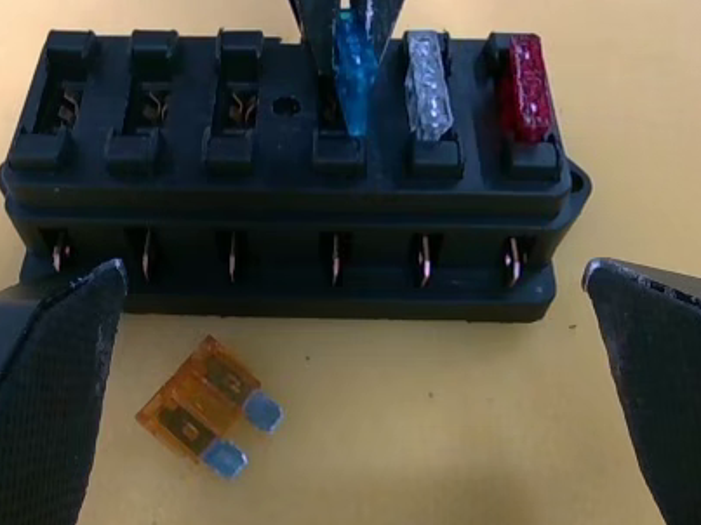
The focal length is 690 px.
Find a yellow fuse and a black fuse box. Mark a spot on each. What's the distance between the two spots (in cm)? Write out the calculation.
Yellow fuse: at (211, 390), depth ≈ 11.5 cm
Black fuse box: at (199, 160), depth ≈ 11.0 cm
Offset in the image plane ≈ 3.8 cm
Depth offset = 11.5 - 11.0 = 0.5 cm
Total distance = √(offset in the image plane² + depth offset²) = √(3.8² + 0.5²) = 3.8 cm
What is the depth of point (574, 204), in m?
0.124
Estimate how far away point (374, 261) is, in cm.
11.8
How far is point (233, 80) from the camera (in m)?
0.121
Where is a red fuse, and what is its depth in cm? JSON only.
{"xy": [524, 82], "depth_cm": 10.9}
